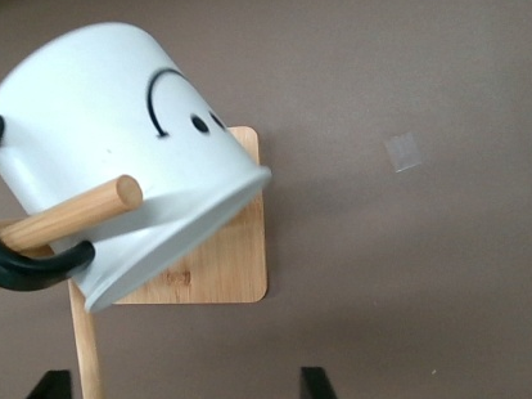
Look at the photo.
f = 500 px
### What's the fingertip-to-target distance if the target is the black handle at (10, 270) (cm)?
6.8

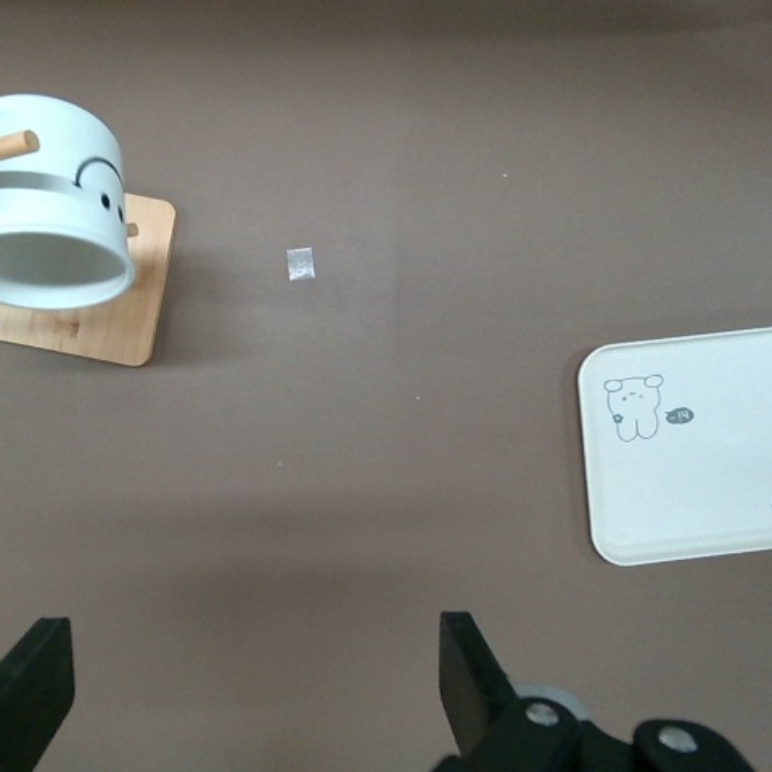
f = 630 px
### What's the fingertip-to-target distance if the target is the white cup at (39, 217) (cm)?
22.9

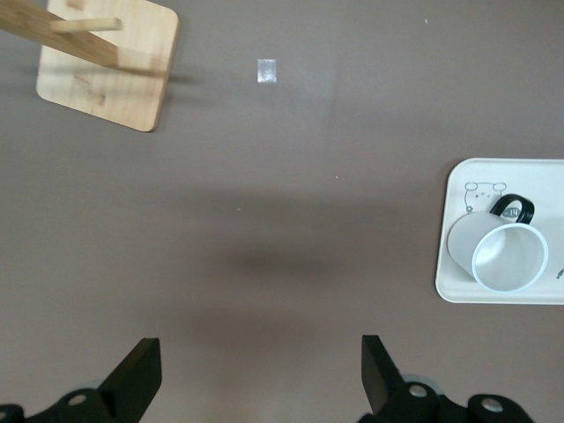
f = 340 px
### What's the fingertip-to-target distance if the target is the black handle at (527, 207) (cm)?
41.4

